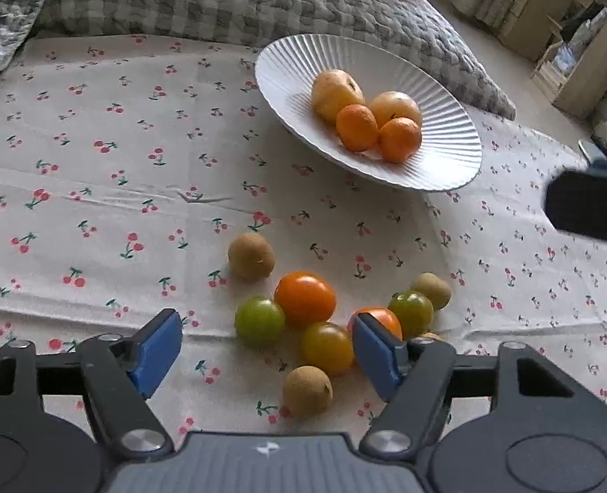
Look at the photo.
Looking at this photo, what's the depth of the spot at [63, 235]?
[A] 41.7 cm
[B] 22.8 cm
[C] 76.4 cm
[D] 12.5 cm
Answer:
B
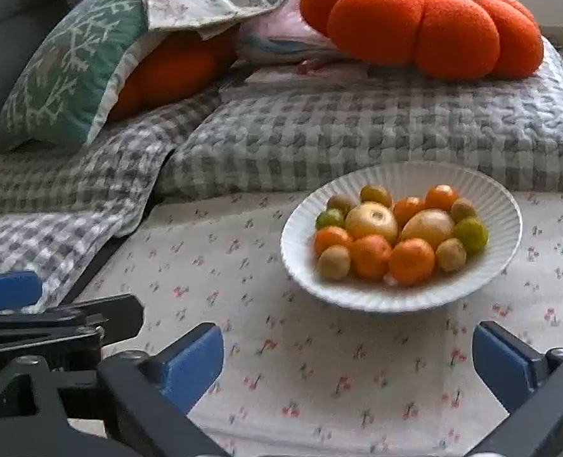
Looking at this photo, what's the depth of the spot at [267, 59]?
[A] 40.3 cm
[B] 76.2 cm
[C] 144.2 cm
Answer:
B
